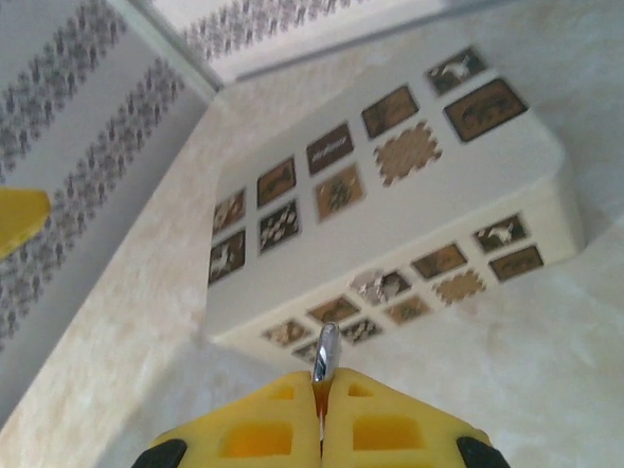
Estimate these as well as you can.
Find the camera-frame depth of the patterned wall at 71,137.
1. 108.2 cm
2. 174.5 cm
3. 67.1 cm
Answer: 3
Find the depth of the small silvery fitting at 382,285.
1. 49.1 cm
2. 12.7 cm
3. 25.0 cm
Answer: 3
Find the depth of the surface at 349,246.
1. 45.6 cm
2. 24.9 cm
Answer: 2
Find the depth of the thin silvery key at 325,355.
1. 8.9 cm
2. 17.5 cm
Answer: 1
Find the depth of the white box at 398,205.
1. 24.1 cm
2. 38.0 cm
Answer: 1
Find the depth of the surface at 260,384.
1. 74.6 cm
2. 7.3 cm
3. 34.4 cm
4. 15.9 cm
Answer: 3
